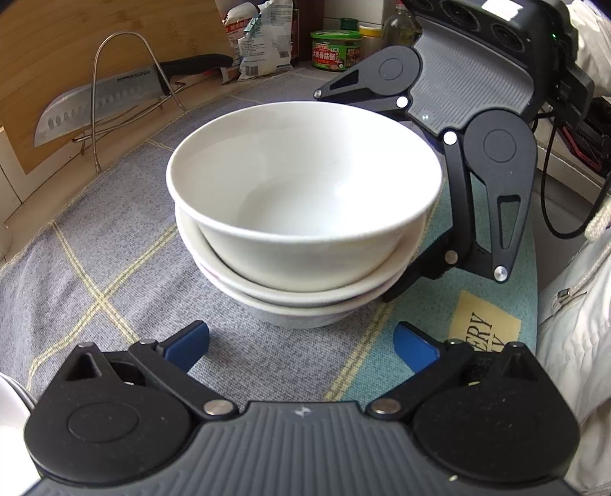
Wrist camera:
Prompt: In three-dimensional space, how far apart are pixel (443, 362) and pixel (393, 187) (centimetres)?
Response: 7.8

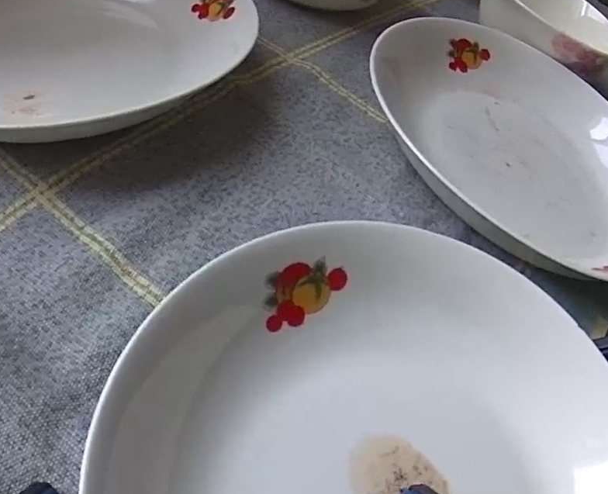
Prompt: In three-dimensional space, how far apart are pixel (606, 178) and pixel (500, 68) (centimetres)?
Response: 8.6

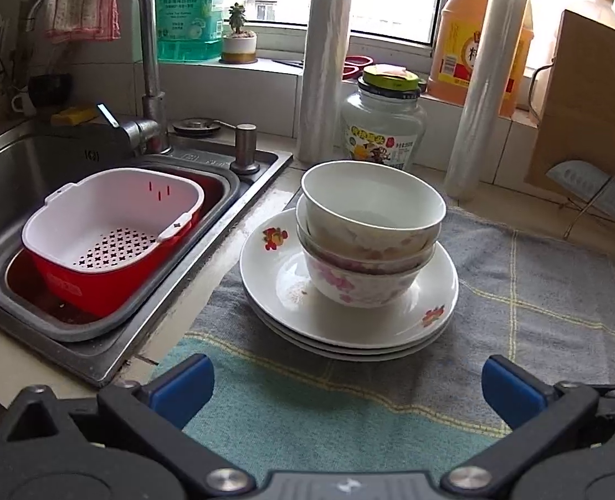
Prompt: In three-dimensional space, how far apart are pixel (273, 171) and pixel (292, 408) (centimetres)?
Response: 33.4

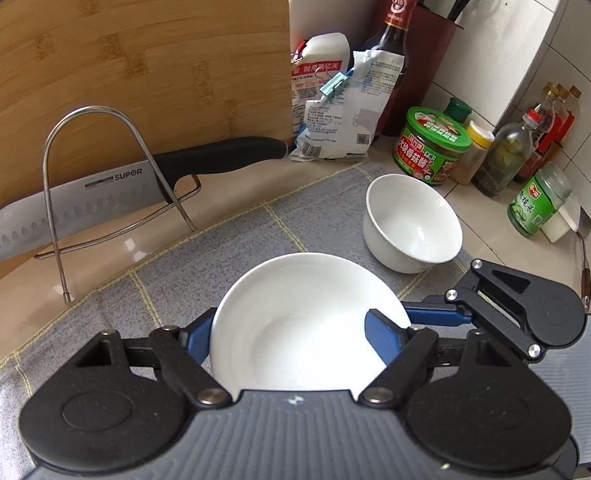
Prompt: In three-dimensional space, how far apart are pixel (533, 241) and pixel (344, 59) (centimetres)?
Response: 41.9

